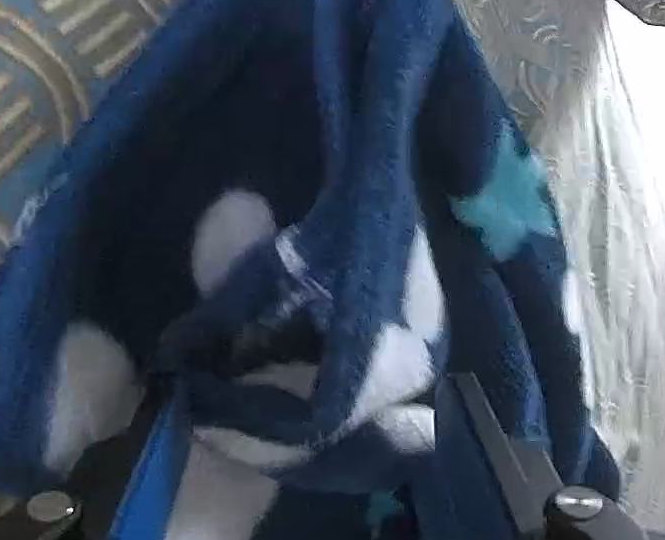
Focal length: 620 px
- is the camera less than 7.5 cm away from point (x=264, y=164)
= No.
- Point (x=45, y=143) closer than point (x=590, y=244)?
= Yes.
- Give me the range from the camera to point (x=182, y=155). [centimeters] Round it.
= 13
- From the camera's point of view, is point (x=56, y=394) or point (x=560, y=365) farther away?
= point (x=560, y=365)
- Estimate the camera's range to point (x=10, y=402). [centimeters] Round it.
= 10
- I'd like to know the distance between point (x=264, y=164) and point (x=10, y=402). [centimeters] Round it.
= 8
